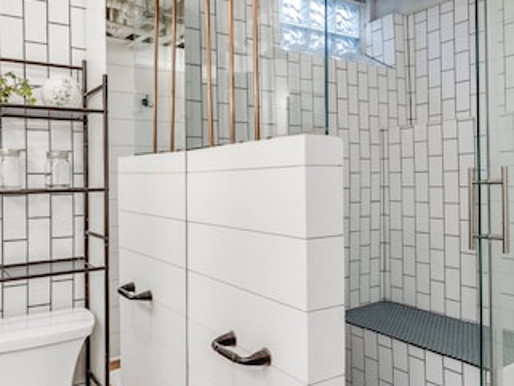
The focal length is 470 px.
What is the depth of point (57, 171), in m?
1.708
